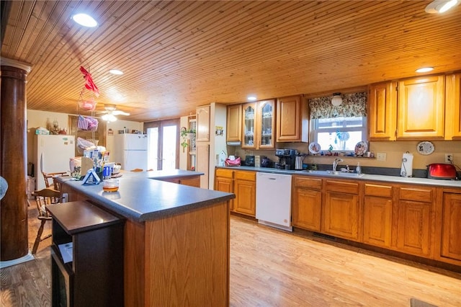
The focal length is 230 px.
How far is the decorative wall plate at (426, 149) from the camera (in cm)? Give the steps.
Edge pixels: (416, 148), (434, 147)
Physical size ≈ 22.8 cm
Apparent size = √((434 − 416)² + (148 − 147)²) = 18 px
Depth = focal length × physical size / apparent size = 230 × 22.8 / 18 = 291.3 cm
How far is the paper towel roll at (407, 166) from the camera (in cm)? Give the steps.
Edge pixels: (408, 152), (406, 177)
Physical size ≈ 31.2 cm
Apparent size = √((408 − 406)² + (177 − 152)²) = 25 px
Depth = focal length × physical size / apparent size = 230 × 31.2 / 25 = 287.0 cm
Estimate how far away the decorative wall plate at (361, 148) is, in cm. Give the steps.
Edge pixels: (361, 141), (361, 156)
Physical size ≈ 21.7 cm
Apparent size = 156 − 141 = 15 px
Depth = focal length × physical size / apparent size = 230 × 21.7 / 15 = 332.7 cm
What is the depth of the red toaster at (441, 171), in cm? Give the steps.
Edge pixels: (427, 171), (456, 172)
Physical size ≈ 34.3 cm
Apparent size = √((456 − 427)² + (172 − 171)²) = 29 px
Depth = focal length × physical size / apparent size = 230 × 34.3 / 29 = 272.0 cm
